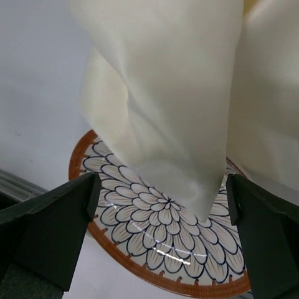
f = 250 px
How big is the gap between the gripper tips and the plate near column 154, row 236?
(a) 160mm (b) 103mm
a
